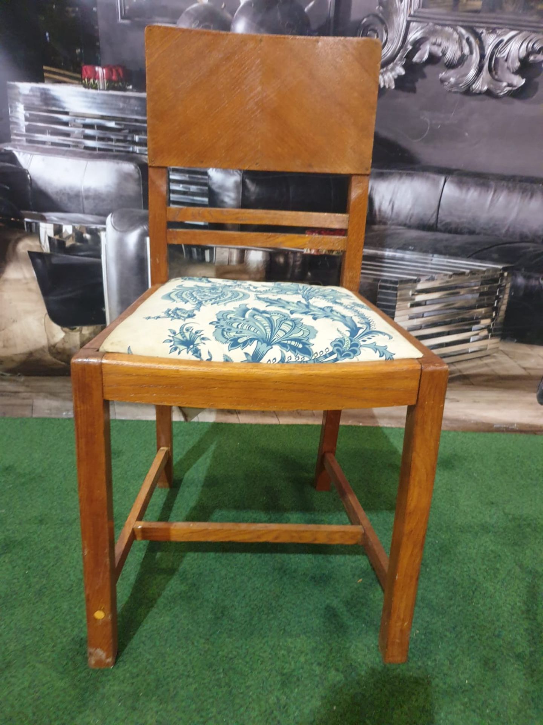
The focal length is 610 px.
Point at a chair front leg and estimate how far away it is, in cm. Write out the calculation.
Pixel: (95, 507)
Endpoints: (89, 352), (104, 665)
Span in pixels = √((104 - 89)² + (665 - 352)²) = 313 px
True span ≈ 40.3 cm
Distance from the camera = focal length × true span / span in pixels = 610 × 40.3 / 313 = 78.5 cm
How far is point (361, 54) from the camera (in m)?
0.982
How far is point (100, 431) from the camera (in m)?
0.765
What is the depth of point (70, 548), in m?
1.069
